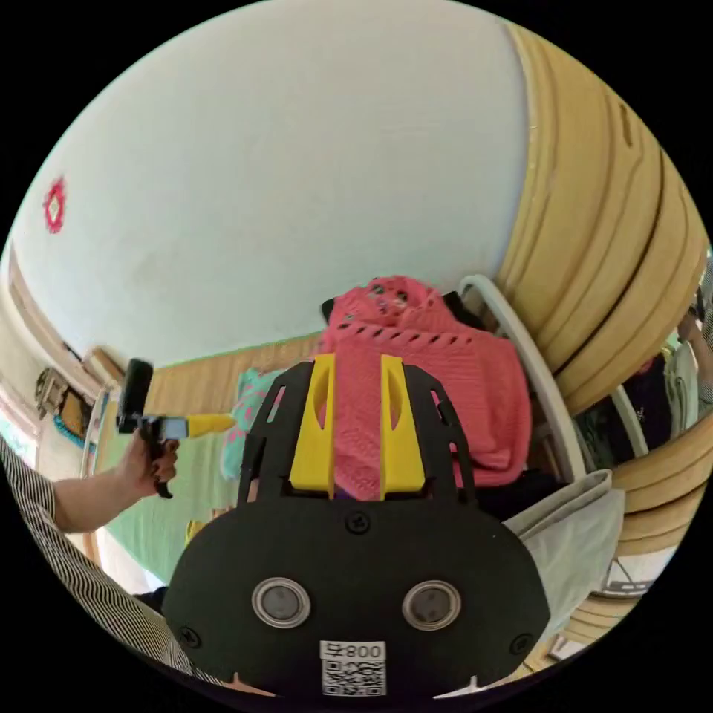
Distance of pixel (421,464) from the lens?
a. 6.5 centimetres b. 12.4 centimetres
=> a.
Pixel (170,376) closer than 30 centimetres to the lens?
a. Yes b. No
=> b.
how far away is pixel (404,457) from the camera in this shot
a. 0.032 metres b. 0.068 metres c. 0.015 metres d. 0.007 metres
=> b.
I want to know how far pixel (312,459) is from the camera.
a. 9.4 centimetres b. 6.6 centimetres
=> b.
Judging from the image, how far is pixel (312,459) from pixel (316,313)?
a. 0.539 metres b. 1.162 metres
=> a.
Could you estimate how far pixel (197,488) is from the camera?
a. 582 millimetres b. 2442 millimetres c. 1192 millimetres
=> a.
